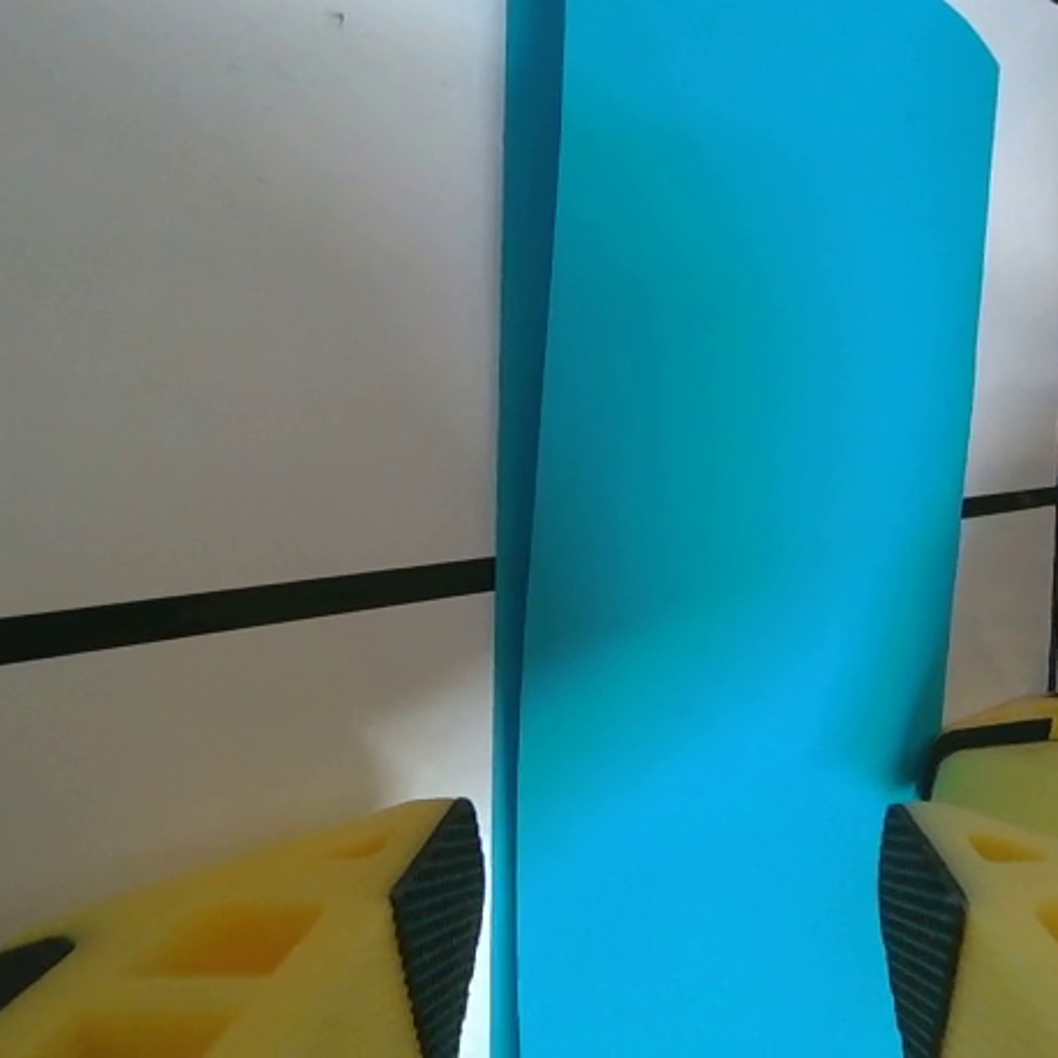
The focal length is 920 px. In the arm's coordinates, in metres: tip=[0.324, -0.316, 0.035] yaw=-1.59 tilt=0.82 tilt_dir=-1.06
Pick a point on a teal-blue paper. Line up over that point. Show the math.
Teal-blue paper: pixel (781, 112)
Spot straight below the gripper: (540, 774)
Error right in the image ≈ 0.039 m
Error up in the image ≈ 0.088 m
Image right, in the arm's axes = (cos(yaw), sin(yaw)) = (cos(-1.59), sin(-1.59)) = (-0.019, -1.000)
Image up, in the arm's axes = (-sin(yaw), cos(yaw)) = (1.000, -0.019)
Move = error right * image right + error up * image up = 0.039 * (-0.019, -1.000) + 0.088 * (1.000, -0.019) = (0.087, -0.041) m
Target = tip + move = (0.324, -0.316) + (0.087, -0.041) = (0.411, -0.357) m
Distance to move = sqrt(0.087^2 + (-0.041)^2) = 0.096 m
Lined up before moving (within 0.02 m)? 0.096 >= 0.02, so no
